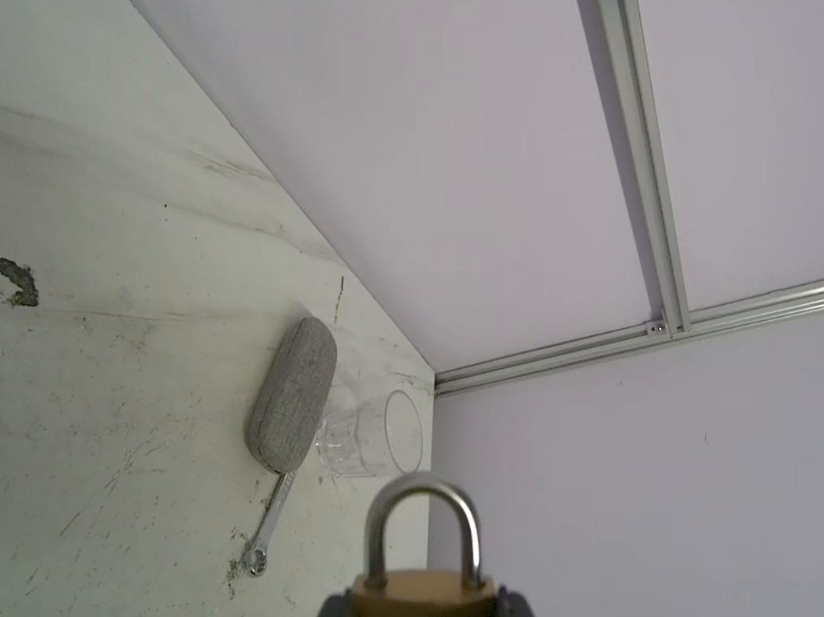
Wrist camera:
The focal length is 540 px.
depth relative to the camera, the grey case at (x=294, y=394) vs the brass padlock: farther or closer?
Farther

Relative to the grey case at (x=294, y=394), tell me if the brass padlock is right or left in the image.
Right

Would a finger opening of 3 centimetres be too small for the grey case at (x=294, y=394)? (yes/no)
Yes

